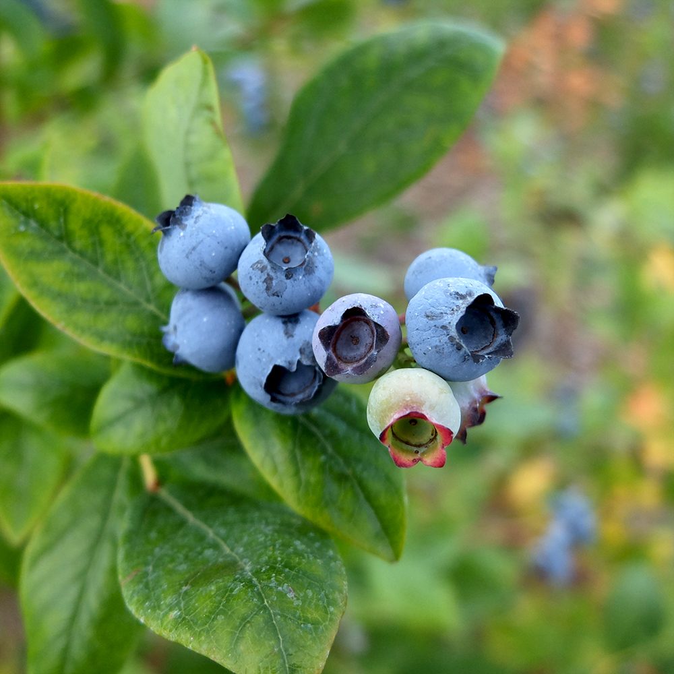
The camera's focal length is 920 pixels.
The depth of the blueberry calyx crown at x=352, y=342 is 12.8 cm.
Going straight from the unripe green blueberry at x=414, y=416 to the blueberry calyx crown at x=352, y=342 covers 1.5 cm.
The blueberry cluster at x=338, y=335 sits 12.7 cm from the camera.
In camera coordinates, the ripe blue blueberry at x=460, y=328 has a depth of 12.6 cm.
In the depth comparison of the point at x=327, y=324 and the point at x=362, y=489, the closer one is the point at x=327, y=324.
Seen from the camera, the unripe green blueberry at x=414, y=416 lies at a depth of 12.1 cm.
In the real scene, the point at x=327, y=324 and the ripe blue blueberry at x=460, y=328 are separated by 1.8 cm, point to point.
